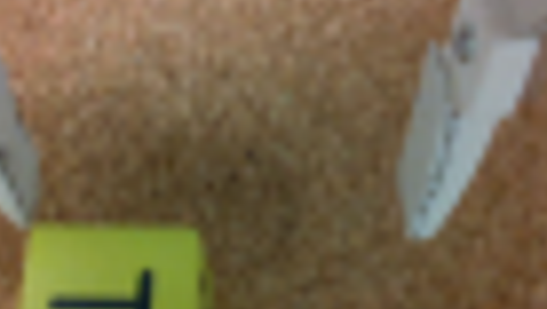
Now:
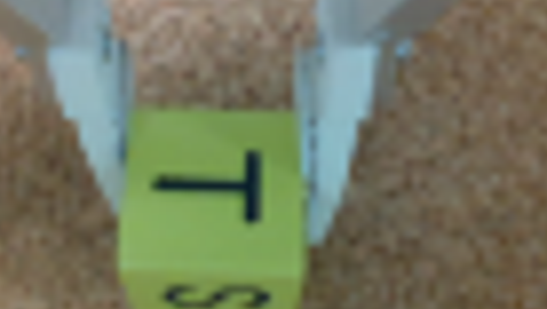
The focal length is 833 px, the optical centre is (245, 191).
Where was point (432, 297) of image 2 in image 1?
out of view
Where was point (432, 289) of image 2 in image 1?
out of view
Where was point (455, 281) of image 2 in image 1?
out of view
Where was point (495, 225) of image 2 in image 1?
out of view
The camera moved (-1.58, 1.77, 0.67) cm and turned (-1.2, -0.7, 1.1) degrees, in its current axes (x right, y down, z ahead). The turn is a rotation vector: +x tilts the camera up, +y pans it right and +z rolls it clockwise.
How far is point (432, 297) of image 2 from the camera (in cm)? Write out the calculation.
Same point in image 1: out of view, so can't triangulate
Estimated depth: about 18.1 cm
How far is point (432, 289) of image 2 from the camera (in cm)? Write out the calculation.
Same point in image 1: out of view, so can't triangulate
Estimated depth: about 18.2 cm
